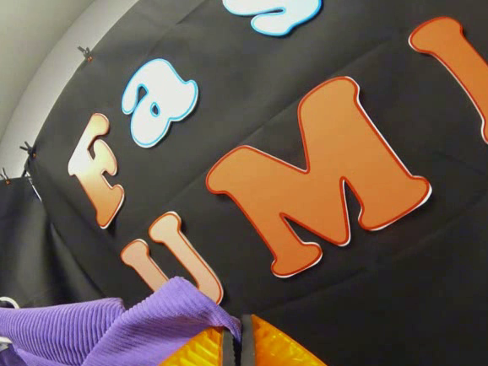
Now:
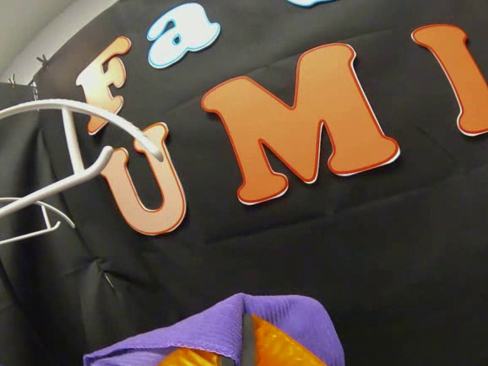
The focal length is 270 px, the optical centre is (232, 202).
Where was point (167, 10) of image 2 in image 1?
[133, 73]
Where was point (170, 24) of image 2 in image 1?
[142, 90]
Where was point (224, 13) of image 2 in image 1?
[195, 64]
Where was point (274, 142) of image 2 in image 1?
[296, 213]
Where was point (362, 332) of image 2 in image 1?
[425, 361]
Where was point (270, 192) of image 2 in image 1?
[305, 262]
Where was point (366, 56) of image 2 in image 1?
[370, 86]
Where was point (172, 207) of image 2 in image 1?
[208, 288]
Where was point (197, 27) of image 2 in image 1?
[171, 90]
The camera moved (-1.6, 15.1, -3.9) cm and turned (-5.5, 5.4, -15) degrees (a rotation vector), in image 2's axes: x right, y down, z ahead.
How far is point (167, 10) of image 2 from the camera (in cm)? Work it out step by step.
Match in image 1: (133, 73)
Lens distortion: too large to triangulate
Depth by eye ≈ 64.6 cm
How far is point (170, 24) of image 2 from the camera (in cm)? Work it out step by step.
Match in image 1: (142, 90)
Lens distortion: too large to triangulate
Depth by eye ≈ 65.0 cm
